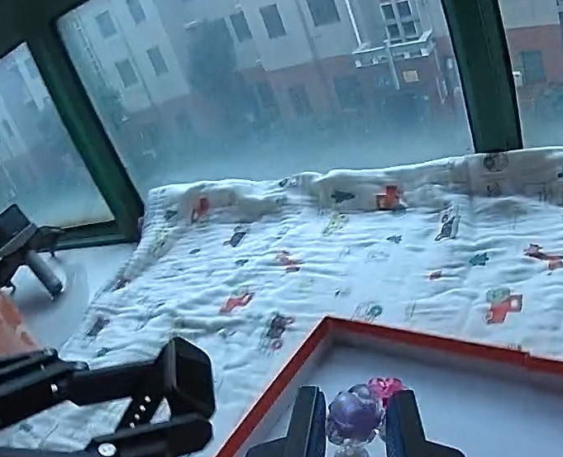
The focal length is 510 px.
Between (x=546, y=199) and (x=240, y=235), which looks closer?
(x=546, y=199)

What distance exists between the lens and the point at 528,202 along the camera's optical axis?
499mm

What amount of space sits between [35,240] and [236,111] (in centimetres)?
45.3

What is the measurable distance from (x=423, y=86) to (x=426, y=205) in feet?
0.462

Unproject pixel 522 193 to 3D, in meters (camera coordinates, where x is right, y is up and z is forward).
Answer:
(0.262, 0.041, 0.511)

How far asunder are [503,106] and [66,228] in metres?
0.888

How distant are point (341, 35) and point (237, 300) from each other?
0.330 metres

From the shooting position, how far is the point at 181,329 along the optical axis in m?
0.569

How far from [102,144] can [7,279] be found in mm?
332

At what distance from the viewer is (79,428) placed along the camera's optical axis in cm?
49.2

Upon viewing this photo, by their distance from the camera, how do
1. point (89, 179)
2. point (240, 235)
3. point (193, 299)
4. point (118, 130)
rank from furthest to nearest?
point (89, 179) → point (118, 130) → point (240, 235) → point (193, 299)

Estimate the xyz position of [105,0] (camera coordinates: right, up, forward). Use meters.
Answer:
(-0.264, 0.332, 0.659)

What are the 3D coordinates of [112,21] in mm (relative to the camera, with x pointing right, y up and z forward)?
(-254, 305, 678)

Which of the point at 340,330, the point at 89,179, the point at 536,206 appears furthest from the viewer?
the point at 89,179

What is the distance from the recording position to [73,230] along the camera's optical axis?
1011 millimetres

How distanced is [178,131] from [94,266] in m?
0.296

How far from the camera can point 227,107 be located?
27.41 inches

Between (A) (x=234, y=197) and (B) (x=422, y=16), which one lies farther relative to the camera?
(A) (x=234, y=197)

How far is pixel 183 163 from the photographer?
2.595 ft

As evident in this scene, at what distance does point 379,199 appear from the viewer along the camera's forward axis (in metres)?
0.610

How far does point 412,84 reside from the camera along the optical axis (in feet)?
1.858

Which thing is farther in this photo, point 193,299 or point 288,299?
point 193,299

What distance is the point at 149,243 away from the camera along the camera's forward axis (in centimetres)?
73.2
